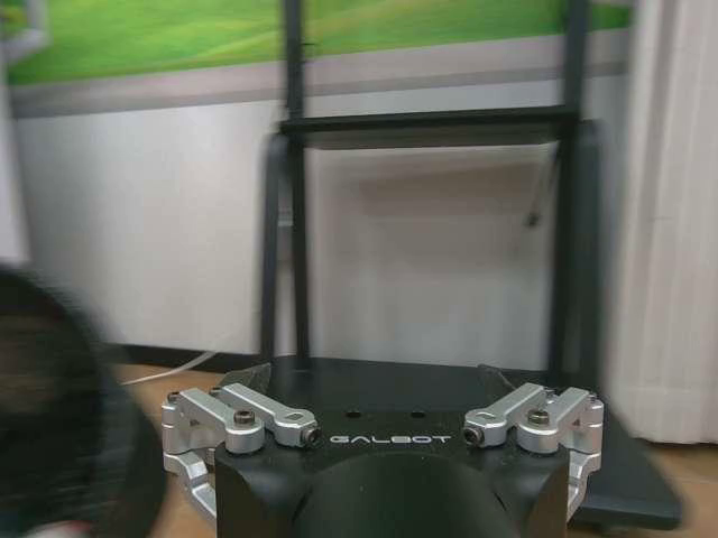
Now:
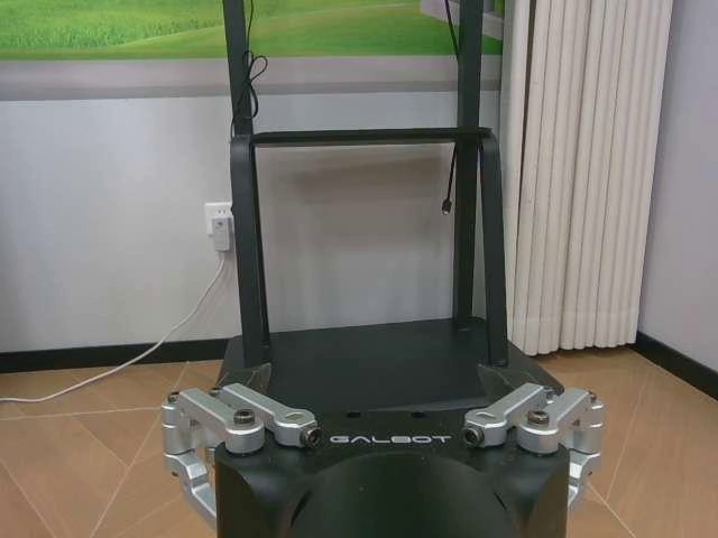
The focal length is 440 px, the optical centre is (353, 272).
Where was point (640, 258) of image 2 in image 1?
out of view
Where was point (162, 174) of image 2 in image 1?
[230, 178]
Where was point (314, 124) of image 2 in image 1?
hidden
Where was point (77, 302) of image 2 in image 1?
[152, 299]
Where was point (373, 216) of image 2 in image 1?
[447, 233]
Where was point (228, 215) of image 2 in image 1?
[288, 223]
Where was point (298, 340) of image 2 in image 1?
[344, 368]
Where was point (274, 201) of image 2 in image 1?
[336, 210]
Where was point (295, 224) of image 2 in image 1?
[357, 237]
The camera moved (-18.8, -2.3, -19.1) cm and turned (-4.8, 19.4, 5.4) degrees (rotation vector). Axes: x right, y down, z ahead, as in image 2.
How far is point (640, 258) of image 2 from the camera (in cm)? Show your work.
Same point in image 1: out of view, so can't triangulate
Depth by eye ≈ 111.0 cm
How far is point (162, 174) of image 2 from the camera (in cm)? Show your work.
Same point in image 1: (230, 178)
Lens distortion: small
With the camera's turn undone = (230, 178) rotated by (4.8, -19.4, -5.4) degrees = (26, 140)
Parallax in x = 26 - 162 = -136 px
Pixels from centre = 26 - 353 = -327 px
Depth = (focal length · move right - pixels from centre · move ahead) / parallax = (440 · (-18.8) - (-327) · (-19.1)) / (-136) = (-8272 - 6245.7) / (-136) = -14517.7 / (-136) = 106.7 cm
